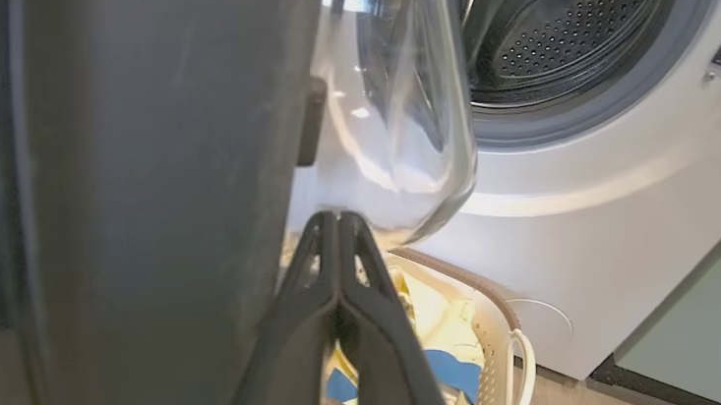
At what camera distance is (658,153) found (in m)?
0.479

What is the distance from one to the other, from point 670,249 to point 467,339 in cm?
23.7

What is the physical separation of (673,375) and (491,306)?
0.850ft

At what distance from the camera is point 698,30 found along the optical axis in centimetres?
40.8

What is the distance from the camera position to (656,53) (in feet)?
1.403

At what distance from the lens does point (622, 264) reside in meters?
0.556

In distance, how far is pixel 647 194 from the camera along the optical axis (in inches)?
19.46

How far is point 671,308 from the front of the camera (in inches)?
22.66

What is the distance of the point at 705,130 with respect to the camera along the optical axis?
0.450 m

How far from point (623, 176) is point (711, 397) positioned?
363 mm

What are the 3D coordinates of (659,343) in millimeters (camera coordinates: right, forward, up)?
(363, 614, -172)

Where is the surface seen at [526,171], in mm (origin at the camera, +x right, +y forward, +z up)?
(180, 537, 34)

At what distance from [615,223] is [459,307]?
0.202 metres

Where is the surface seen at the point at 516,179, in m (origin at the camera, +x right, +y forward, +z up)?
(0.172, 0.546, 0.026)

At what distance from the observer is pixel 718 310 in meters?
0.560

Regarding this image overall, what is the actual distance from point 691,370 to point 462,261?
31.5 centimetres

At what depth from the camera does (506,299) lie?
25.23 inches

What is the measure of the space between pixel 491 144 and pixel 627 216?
6.18 inches
